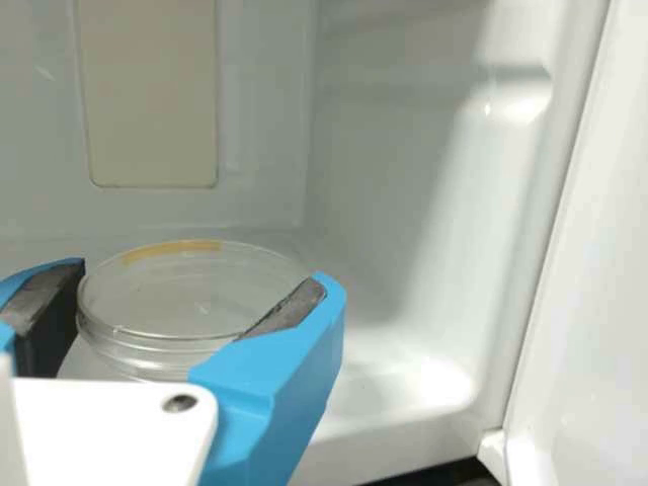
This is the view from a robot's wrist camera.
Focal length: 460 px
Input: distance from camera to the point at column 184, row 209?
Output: 385mm
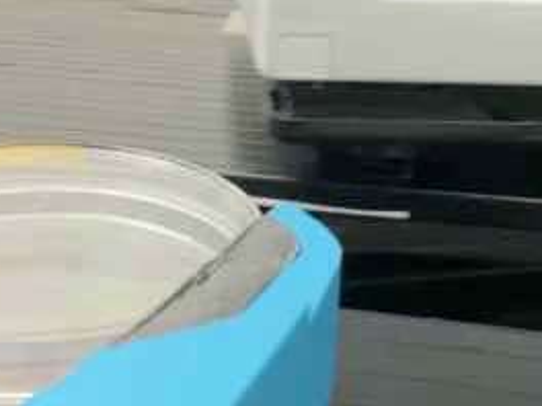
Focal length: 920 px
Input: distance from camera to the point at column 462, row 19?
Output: 329mm
